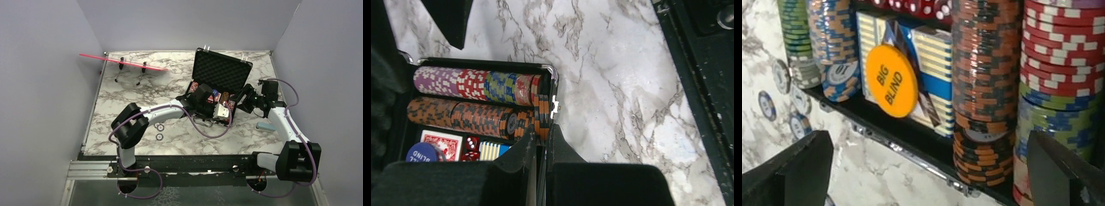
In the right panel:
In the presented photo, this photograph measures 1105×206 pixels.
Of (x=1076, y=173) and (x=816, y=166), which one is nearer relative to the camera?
(x=1076, y=173)

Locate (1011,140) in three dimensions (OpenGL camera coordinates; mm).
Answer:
(48, -20, -239)

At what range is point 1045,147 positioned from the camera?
0.123 m

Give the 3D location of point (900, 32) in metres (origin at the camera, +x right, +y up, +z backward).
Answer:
(-0.014, 0.045, -0.281)

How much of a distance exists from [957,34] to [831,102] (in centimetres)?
16.2

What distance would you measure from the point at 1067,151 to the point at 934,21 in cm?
16.6

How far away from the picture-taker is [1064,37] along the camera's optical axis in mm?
178

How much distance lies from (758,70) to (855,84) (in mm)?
263

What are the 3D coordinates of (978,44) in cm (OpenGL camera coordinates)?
(2.7, 2.8, -21.4)

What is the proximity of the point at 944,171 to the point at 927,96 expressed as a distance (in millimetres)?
48

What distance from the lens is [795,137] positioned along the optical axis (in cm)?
53.4

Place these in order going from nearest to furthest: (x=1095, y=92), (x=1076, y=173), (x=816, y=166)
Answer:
(x=1076, y=173), (x=816, y=166), (x=1095, y=92)

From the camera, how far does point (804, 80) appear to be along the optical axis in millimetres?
373

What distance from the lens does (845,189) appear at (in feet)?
1.608

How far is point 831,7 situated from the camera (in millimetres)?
311

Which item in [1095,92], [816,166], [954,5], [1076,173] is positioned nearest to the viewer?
[1076,173]

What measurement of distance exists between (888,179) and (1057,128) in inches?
9.54

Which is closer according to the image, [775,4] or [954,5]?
[954,5]

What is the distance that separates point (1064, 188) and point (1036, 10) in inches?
3.97

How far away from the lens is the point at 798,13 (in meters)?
0.344

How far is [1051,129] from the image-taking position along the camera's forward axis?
19.9 centimetres

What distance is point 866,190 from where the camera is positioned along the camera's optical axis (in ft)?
1.489
